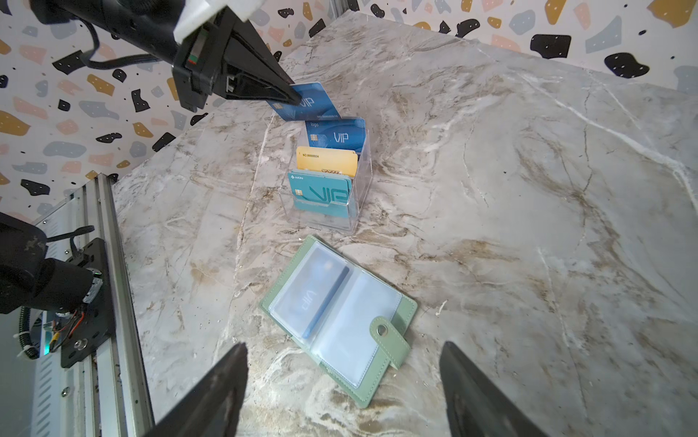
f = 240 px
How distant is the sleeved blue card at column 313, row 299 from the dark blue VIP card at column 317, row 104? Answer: 20.2cm.
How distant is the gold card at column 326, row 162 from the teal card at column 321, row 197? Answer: 4.3cm.
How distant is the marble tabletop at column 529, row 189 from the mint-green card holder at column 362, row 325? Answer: 24.3cm.
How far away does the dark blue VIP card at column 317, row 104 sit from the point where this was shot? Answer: 26.4cm.
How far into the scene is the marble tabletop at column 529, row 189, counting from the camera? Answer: 28.8cm.
